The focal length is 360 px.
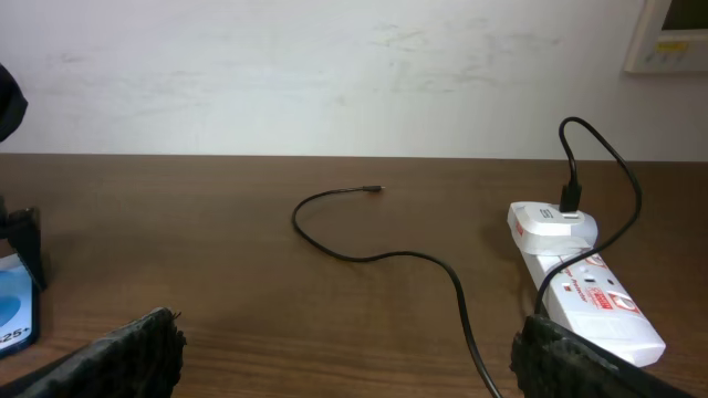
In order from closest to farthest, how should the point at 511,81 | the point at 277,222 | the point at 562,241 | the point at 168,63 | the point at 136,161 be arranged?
the point at 562,241 → the point at 277,222 → the point at 511,81 → the point at 168,63 → the point at 136,161

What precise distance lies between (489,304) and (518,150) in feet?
1.174

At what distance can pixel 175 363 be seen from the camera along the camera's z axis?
0.093 m

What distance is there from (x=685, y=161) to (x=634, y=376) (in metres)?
0.719

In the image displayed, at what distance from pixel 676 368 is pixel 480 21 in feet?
1.490

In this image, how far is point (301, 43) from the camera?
55.0 centimetres

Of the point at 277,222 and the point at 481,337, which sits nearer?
the point at 481,337

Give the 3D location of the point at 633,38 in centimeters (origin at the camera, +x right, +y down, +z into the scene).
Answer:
(39.3, -22.3, 49.5)

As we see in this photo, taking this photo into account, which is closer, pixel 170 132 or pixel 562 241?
pixel 562 241

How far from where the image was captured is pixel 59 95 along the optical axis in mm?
636

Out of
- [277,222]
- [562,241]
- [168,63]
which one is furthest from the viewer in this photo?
[168,63]

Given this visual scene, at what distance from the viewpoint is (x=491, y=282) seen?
350 mm

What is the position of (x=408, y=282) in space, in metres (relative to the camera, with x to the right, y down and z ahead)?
(0.057, 0.084, 0.355)

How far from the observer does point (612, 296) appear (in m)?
0.296

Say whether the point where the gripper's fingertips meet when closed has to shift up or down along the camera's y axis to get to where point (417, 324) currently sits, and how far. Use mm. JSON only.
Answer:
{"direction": "down", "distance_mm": 74}

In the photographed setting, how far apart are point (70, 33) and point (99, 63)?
5.6cm

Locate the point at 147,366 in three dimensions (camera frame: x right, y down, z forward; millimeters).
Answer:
(-46, 38, 80)

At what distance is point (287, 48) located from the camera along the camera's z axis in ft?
1.821

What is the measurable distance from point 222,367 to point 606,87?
2.042 feet

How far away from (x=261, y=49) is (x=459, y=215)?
39.1 centimetres

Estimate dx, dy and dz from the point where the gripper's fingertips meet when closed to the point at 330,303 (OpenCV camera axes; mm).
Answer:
(-19, 63, 238)

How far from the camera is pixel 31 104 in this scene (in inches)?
25.64

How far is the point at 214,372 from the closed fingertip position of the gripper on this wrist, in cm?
23.1

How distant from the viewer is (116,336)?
73 mm

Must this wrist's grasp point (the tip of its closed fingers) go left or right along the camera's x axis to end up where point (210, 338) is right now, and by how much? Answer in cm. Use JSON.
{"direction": "left", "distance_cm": 11.8}

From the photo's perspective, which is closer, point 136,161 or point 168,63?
point 168,63

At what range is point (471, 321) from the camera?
310mm
